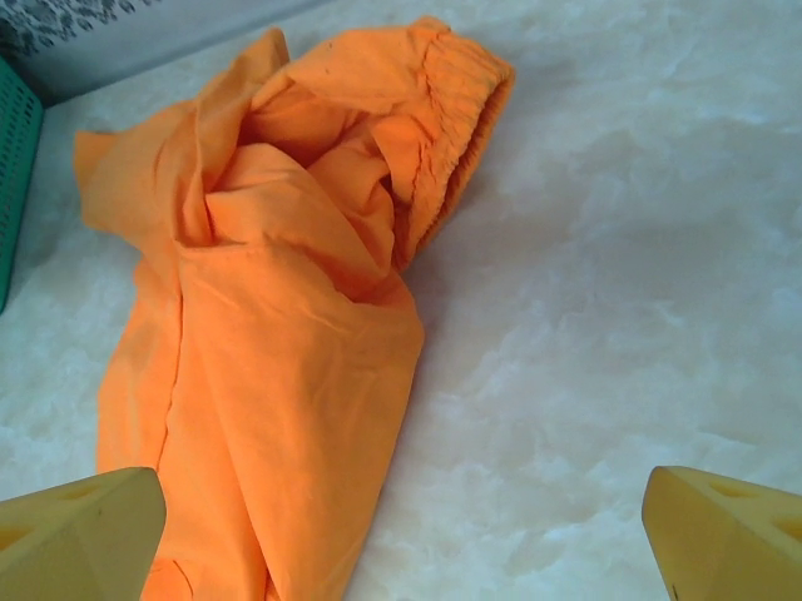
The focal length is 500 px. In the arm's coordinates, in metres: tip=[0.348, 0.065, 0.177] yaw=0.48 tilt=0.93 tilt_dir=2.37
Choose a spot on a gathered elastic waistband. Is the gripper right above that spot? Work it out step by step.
Gathered elastic waistband: pixel (451, 88)
Spot straight below the gripper: (535, 508)
Offset right in the image ≈ -0.005 m
Offset up in the image ≈ 0.182 m
Image right, in the arm's axes = (cos(yaw), sin(yaw)) = (cos(0.48), sin(0.48)) = (0.887, 0.462)
Image up, in the arm's axes = (-sin(yaw), cos(yaw)) = (-0.462, 0.887)
Move = offset right × image right + offset up × image up = -0.005 × (0.887, 0.462) + 0.182 × (-0.462, 0.887) = (-0.089, 0.159) m
Goal = tip + move = (0.348, 0.065) + (-0.089, 0.159) = (0.259, 0.224) m
Distance to move = √((-0.089)² + 0.159²) = 0.182 m
Lined up (within 0.02 m)? 0.182 ≥ 0.02, so no
